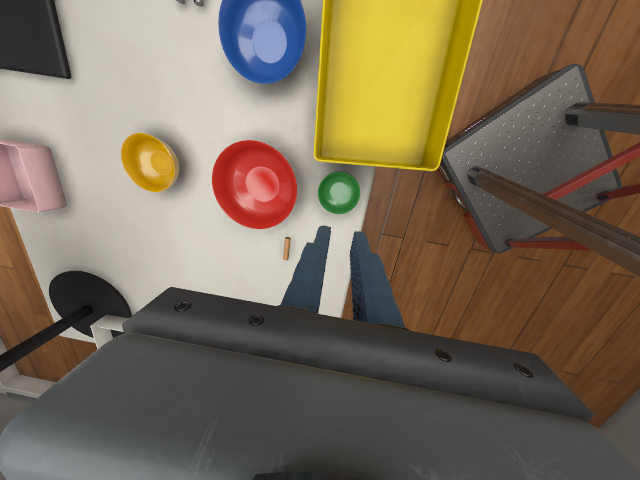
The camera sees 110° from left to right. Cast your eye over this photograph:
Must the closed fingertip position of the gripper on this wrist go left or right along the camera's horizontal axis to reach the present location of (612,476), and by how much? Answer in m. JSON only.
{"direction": "right", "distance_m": 0.039}

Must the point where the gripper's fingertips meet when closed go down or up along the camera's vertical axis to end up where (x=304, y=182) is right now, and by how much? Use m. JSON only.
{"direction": "up", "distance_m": 0.131}

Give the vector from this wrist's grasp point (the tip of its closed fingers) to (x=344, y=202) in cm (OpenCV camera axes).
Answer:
(3.6, -8.5, 29.8)

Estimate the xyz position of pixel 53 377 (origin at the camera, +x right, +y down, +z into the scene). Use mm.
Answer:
(-2563, 1322, 2155)

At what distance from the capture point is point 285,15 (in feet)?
1.287

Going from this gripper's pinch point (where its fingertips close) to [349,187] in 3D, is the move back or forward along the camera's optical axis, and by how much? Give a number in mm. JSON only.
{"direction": "forward", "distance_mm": 286}

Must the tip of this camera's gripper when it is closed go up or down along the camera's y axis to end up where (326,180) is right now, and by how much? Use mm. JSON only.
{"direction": "up", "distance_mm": 129}

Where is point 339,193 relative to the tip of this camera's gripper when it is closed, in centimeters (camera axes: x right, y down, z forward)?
(2.5, -10.5, 29.4)

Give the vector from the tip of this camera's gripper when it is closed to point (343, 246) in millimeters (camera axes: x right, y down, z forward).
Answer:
(39, 15, 348)

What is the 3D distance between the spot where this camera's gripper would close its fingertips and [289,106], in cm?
37.6

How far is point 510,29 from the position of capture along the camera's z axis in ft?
3.068

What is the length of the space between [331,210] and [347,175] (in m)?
0.081

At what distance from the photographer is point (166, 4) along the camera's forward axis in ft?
1.357

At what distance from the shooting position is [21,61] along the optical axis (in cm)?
45.9

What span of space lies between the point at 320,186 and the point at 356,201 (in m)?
0.083

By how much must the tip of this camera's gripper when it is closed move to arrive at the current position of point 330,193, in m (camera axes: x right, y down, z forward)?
(0.005, -0.105, 0.296)

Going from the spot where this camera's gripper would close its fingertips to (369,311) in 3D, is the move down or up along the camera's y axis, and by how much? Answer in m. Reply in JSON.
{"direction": "down", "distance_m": 0.031}

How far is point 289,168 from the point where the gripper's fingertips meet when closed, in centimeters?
29.4

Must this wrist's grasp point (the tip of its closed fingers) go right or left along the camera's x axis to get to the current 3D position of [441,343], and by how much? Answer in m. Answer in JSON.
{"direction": "right", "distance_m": 0.021}

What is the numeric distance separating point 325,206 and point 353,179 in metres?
0.082
